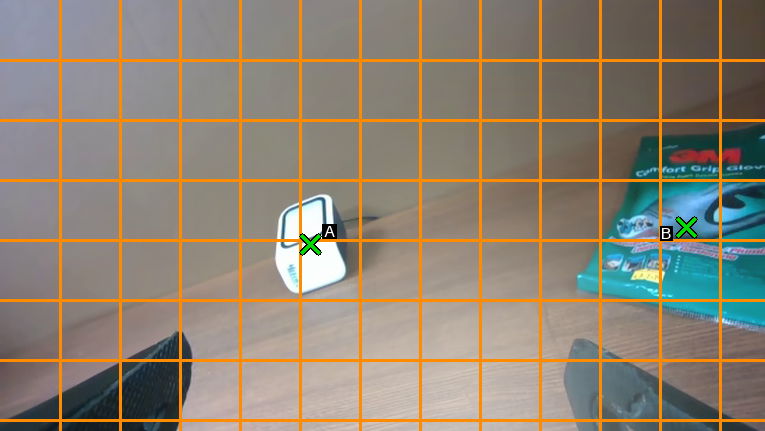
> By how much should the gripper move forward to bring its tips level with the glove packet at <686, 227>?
About 23.3 centimetres
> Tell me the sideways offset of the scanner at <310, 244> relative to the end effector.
Left 9.4 centimetres
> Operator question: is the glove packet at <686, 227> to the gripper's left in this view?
No
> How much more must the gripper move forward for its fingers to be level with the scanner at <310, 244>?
About 38.0 centimetres
